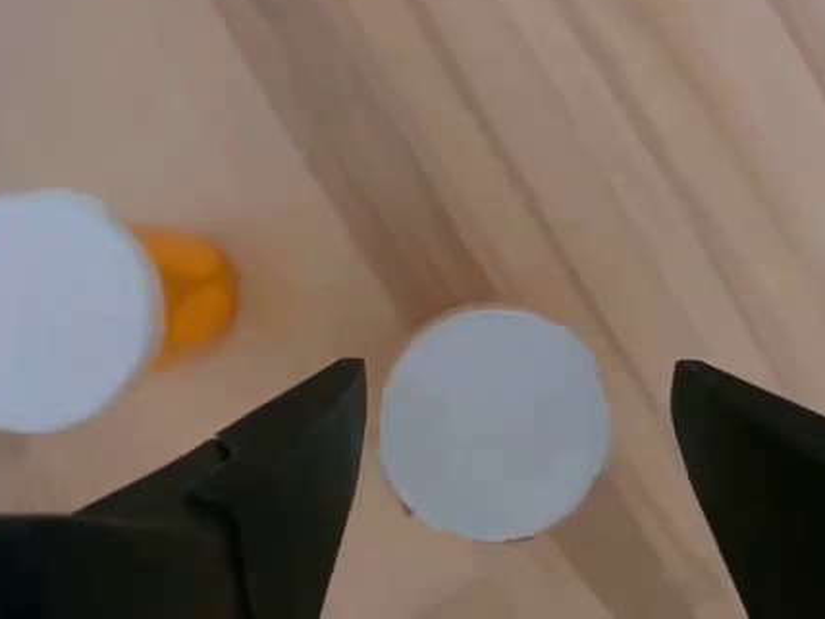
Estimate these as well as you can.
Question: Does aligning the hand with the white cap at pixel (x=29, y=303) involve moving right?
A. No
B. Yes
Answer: A.

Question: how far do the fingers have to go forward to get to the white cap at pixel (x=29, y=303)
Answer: 1.1 centimeters

